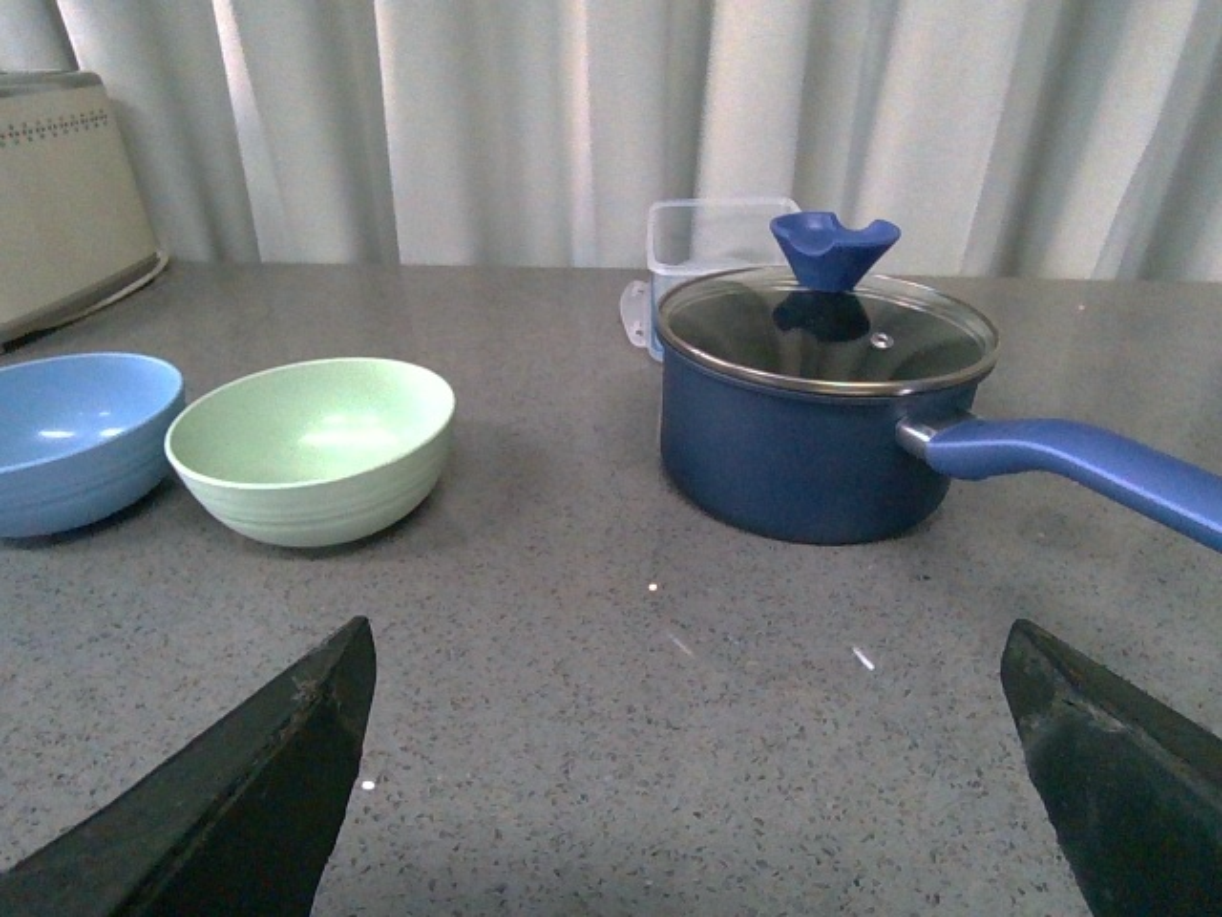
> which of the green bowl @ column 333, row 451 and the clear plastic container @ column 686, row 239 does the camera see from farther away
The clear plastic container is deeper.
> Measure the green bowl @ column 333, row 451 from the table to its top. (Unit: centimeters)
It's 5.7 centimeters tall.
